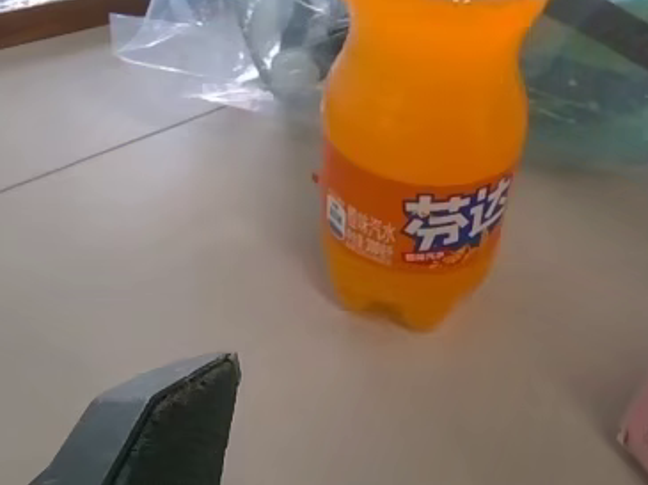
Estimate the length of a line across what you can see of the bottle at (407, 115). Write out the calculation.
Physical span ≈ 5.7 cm
Edges: (323, 109), (526, 125)
Span in the image = √((526 - 323)² + (125 - 109)²) = 204 px
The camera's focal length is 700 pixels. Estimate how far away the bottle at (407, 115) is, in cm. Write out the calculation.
Depth = focal length × physical span / span in the image = 700 × 5.7 / 204 = 19.6 cm
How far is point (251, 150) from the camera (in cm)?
26.9
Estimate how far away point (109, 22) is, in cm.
31.6
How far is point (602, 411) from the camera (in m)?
0.204
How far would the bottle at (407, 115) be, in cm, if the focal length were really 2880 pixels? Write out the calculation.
Depth = focal length × physical span / span in the image = 2880 × 5.7 / 204 = 80.5 cm
